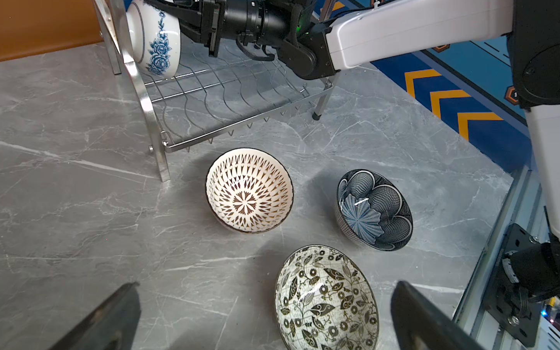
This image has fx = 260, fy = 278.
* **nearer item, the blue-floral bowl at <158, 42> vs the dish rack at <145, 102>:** dish rack
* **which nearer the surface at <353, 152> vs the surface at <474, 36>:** surface at <474, 36>
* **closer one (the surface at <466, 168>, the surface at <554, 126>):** surface at <554, 126>
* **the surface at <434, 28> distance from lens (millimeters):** 269
